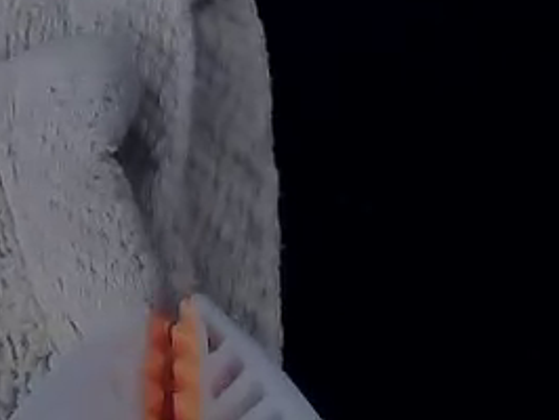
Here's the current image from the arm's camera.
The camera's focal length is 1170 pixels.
Pixel <246, 38> appears at a camera distance of 13.4 cm.
In this image, the depth of pixel <261, 267> is roughly 13.2 cm.
The segment joining pixel <188, 246> and pixel <234, 103> has a length of 1.7 cm.
The distance between the lens and pixel <209, 145> is 13.0 cm.
Pixel <238, 154> lies at roughly 13.2 cm from the camera.
